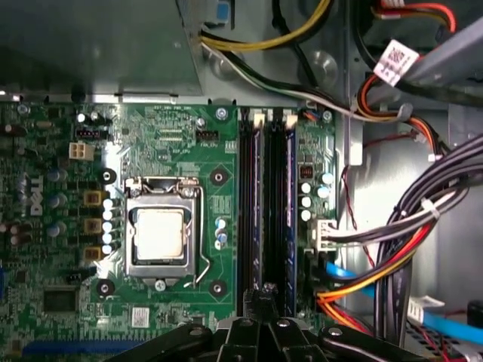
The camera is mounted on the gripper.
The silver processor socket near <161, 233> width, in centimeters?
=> It's about 5.0 cm across.
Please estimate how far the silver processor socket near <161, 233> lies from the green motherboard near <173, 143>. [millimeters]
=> Roughly 61 mm.
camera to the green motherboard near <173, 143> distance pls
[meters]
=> Around 0.203 m.
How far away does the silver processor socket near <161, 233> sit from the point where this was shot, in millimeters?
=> The camera is 196 mm from the silver processor socket near <161, 233>.
